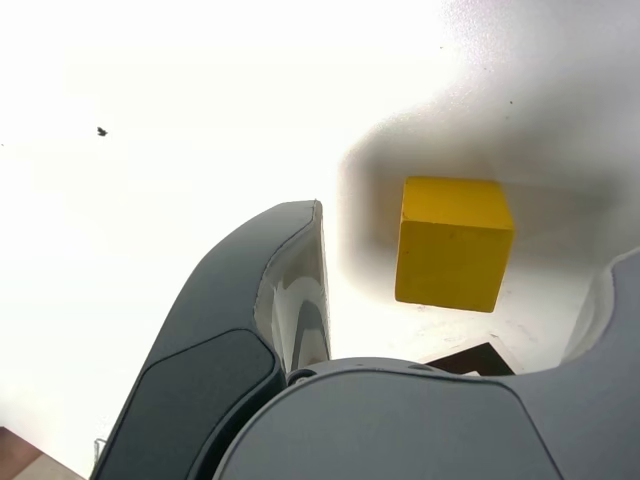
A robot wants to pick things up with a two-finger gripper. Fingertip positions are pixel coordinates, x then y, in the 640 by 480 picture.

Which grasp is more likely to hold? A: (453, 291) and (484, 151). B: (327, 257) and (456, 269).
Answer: A

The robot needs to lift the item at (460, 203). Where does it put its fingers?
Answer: [[375, 223], [522, 232]]

